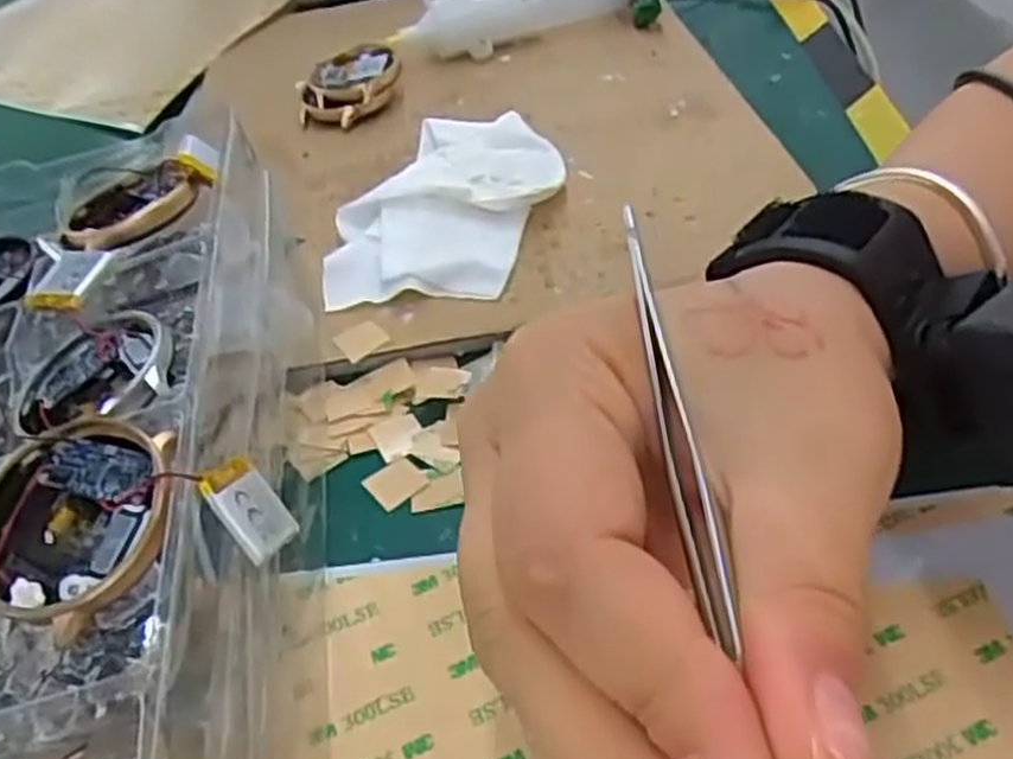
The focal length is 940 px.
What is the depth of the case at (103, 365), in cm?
24.7
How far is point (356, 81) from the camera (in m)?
0.44
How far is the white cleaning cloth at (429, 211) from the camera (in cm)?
35.9
